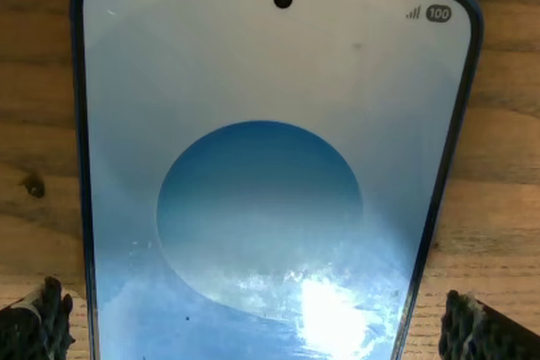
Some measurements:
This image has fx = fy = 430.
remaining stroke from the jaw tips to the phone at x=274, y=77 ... 16 mm
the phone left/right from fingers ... right by 4 mm
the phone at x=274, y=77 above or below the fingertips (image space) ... above
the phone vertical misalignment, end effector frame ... up by 50 mm
